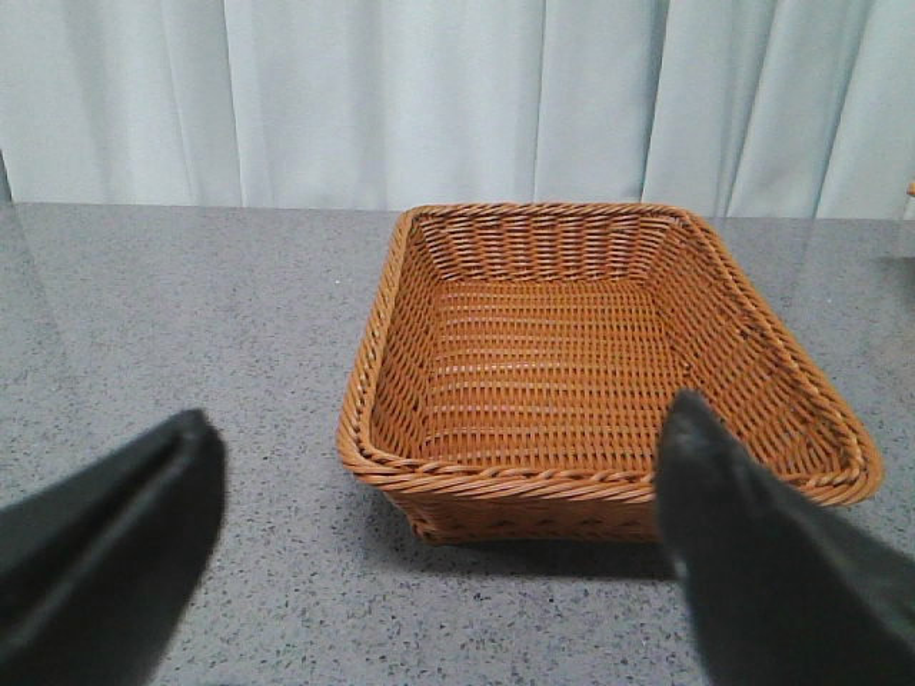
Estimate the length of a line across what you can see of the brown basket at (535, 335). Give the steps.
Real size ~ 24.2 cm
Opposite edges: (352, 375), (817, 368)
Apparent size = sqrt((817 - 352)**2 + (375 - 368)**2) = 465 px
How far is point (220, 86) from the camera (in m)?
0.70
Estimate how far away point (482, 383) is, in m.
0.46
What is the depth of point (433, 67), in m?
0.70
